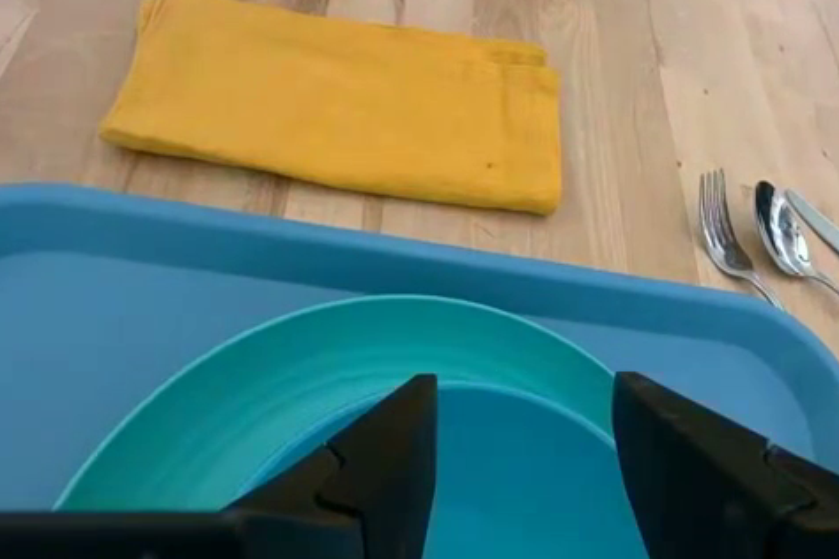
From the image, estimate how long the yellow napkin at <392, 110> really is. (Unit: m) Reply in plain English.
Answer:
Measured end to end, the yellow napkin at <392, 110> is approximately 0.229 m.
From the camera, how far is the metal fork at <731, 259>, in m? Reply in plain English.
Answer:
The metal fork at <731, 259> appears at a camera distance of 0.347 m.
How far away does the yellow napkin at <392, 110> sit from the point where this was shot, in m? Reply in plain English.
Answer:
Measured from the camera, the yellow napkin at <392, 110> is 0.321 m away.
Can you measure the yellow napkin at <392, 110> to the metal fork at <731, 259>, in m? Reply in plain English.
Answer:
Straight-line distance, the yellow napkin at <392, 110> to the metal fork at <731, 259>: 0.220 m.
